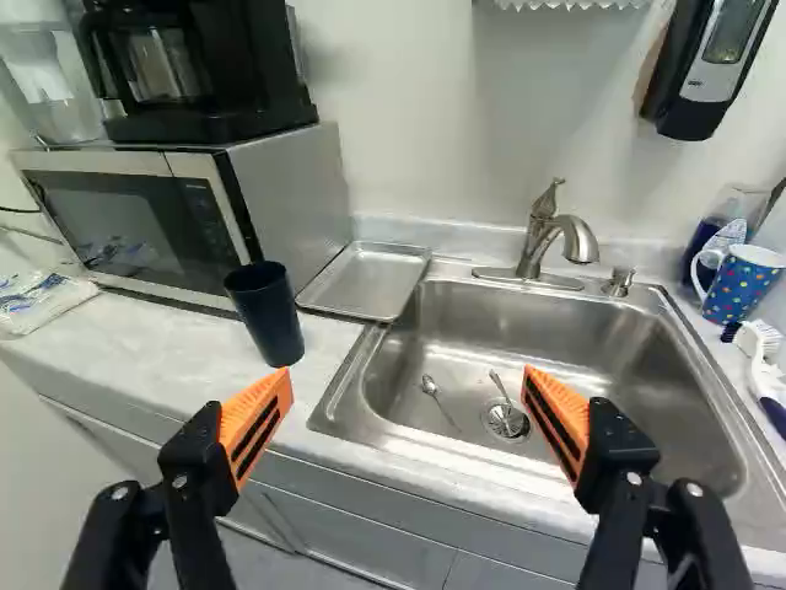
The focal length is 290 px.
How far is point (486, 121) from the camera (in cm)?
64.5
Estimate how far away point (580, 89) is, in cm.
57.2
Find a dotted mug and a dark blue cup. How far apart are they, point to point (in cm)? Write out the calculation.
Dotted mug: at (741, 284), depth ~ 51.6 cm
Dark blue cup: at (267, 312), depth ~ 43.5 cm
Difference in the image plane ~ 81.9 cm
Depth difference = 51.6 - 43.5 = 8.1 cm
Straight-line distance = sqrt(difference in the image plane**2 + depth difference**2) = sqrt(81.9**2 + 8.1**2) = 82.3 cm
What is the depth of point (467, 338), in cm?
79.4
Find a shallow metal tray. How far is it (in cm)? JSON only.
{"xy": [366, 282], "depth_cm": 72.3}
